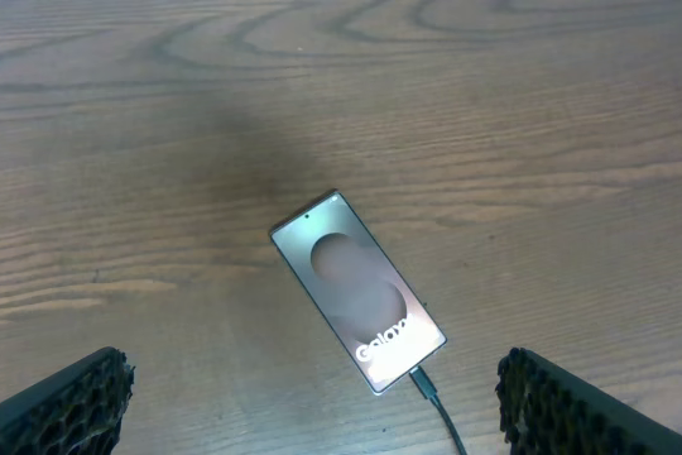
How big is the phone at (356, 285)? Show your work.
Physical span ≈ 16.4 cm
Edge pixels: (304, 207), (411, 368)
Apparent span = √((411 − 304)² + (368 − 207)²) = 193 px
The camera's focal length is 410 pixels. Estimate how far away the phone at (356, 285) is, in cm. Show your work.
Depth = focal length × physical span ÷ apparent span = 410 × 16.4 ÷ 193 = 34.8 cm
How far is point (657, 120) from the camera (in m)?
0.43
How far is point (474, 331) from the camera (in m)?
0.35
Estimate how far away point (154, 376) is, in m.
0.33
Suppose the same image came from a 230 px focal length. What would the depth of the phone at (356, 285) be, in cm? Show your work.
Depth = focal length × physical span ÷ apparent span = 230 × 16.4 ÷ 193 = 19.5 cm
